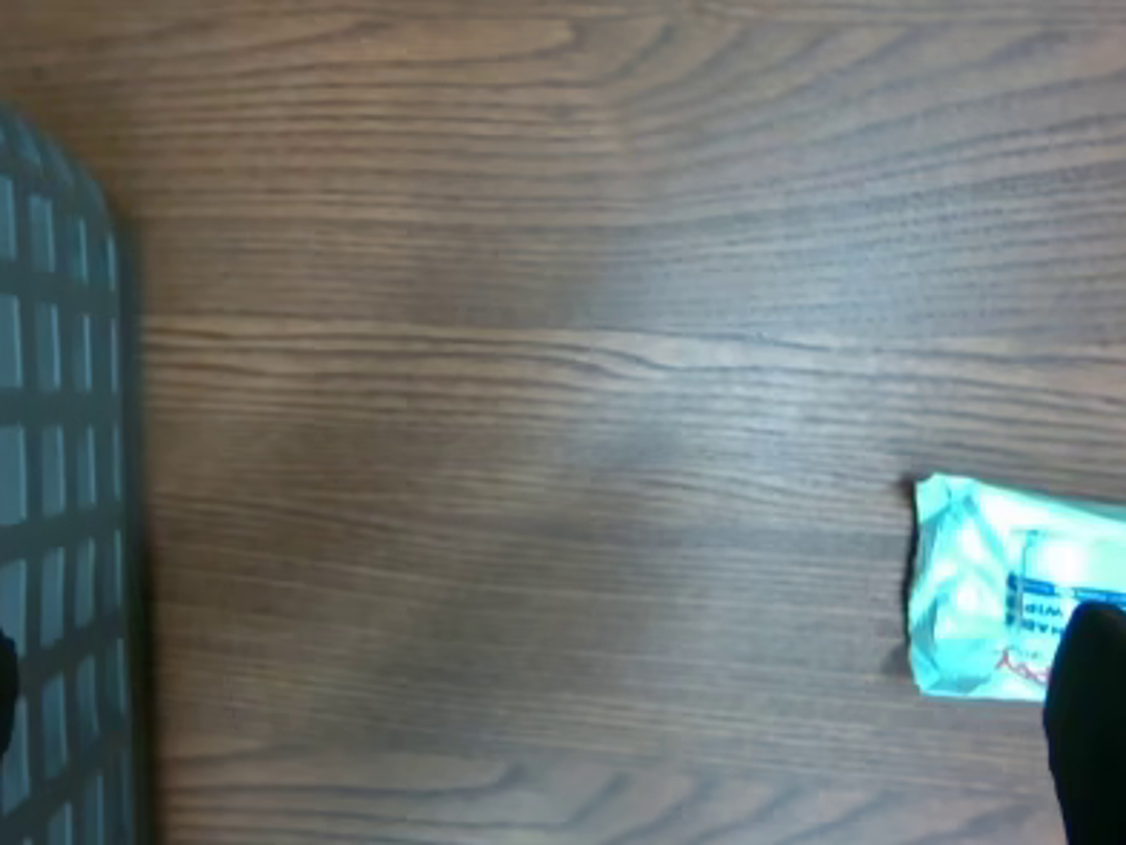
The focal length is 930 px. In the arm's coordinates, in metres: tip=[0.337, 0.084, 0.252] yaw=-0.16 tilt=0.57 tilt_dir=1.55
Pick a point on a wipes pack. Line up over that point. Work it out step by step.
Wipes pack: pixel (1030, 554)
Going straight down, the gripper lands at: (560, 495)
Offset right in the picture ≈ 0.159 m
Offset up in the picture ≈ -0.016 m
Picture right, in the arm's axes = (cos(yaw), sin(yaw)) = (cos(-0.16), sin(-0.16)) = (0.987, -0.159)
Picture up, in the arm's axes = (-sin(yaw), cos(yaw)) = (0.159, 0.987)
Move = offset right × picture right + offset up × picture up = 0.159 × (0.987, -0.159) + (-0.016) × (0.159, 0.987) = (0.154, -0.041) m
Target = tip + move = (0.337, 0.084) + (0.154, -0.041) = (0.491, 0.043) m
Length of the move = √(0.154² + (-0.041)²) = 0.159 m
Lined up before moving (within 0.02 m)? 0.159 ≥ 0.02, so no
